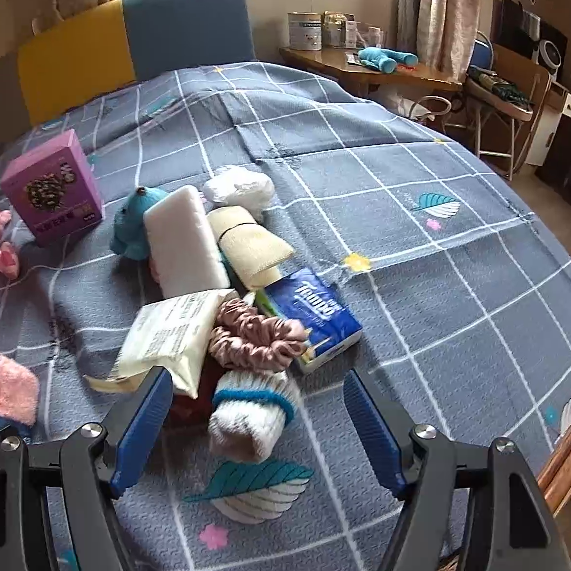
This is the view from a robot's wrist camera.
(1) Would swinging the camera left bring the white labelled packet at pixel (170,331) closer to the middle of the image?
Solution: Yes.
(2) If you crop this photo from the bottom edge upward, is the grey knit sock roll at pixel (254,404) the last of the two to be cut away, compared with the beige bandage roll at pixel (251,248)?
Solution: No.
